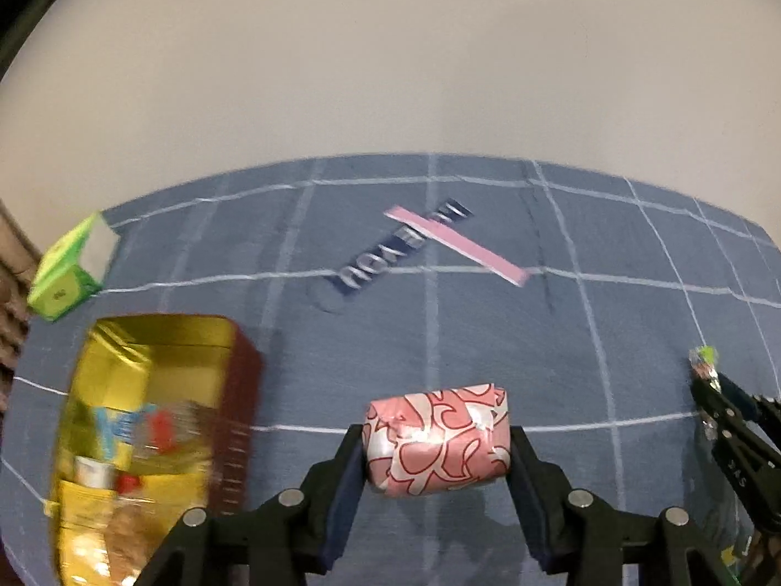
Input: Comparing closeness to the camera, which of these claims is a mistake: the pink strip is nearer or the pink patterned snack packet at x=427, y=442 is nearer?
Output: the pink strip is nearer
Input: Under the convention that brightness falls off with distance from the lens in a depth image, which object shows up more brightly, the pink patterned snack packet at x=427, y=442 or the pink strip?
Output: the pink patterned snack packet
